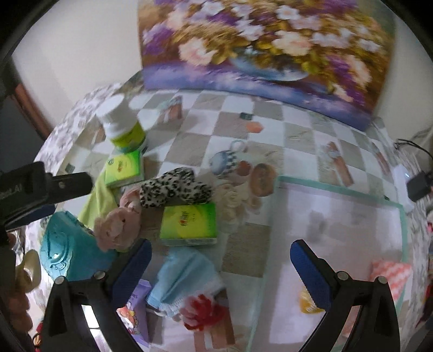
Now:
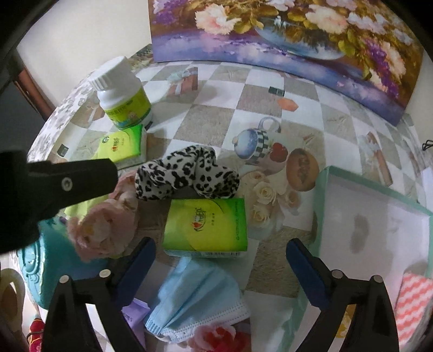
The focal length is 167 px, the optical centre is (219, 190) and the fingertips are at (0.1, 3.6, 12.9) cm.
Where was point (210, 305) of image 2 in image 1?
[195, 281]
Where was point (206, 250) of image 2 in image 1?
[189, 238]
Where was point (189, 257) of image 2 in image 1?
[178, 245]
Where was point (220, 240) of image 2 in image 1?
[198, 231]
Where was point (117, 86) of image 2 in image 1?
[120, 120]
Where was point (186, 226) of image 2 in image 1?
[176, 223]
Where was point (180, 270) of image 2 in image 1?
[172, 256]
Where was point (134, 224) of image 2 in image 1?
[138, 225]
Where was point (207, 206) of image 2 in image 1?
[190, 209]
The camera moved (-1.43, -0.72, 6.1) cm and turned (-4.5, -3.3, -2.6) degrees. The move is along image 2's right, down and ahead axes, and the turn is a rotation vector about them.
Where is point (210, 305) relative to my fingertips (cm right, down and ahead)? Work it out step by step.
Same point in image 1: (195, 281)
Lens distortion: too large to triangulate
Depth ≈ 11.0 cm
Right of the camera ≈ -0.7 cm
Down from the camera ≈ 9.1 cm
From the fingertips = (right, down, depth) − fingertips = (-0.7, 9.1, 11.0) − (0.1, 3.6, 12.9) = (-0.8, 5.5, -1.9) cm
Between the fingers? no
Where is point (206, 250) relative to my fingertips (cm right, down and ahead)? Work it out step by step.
Same point in image 1: (189, 238)
Lens distortion: small
Corrected for the turn = (189, 238) rotated by (4.5, 3.3, 2.6) degrees = (198, 223)
Disparity in y = 223 − 250 = -27 px
Pixels from centre = 223 − 190 = 33 px
Depth = (focal length × move down − pixels from centre × move ahead) / disparity = (167 × (-0.72) − 33 × 6.1) / (-27) = (-120.24 − 201.3) / (-27) = -321.54 / (-27) = 11.9 cm
Right of the camera ≈ -1.0 cm
Down from the camera ≈ 4.5 cm
From the fingertips = (right, down, depth) − fingertips = (-1.0, 4.5, 11.9) − (0.1, 3.6, 12.9) = (-1.1, 0.9, -1.0) cm
Between the fingers? yes
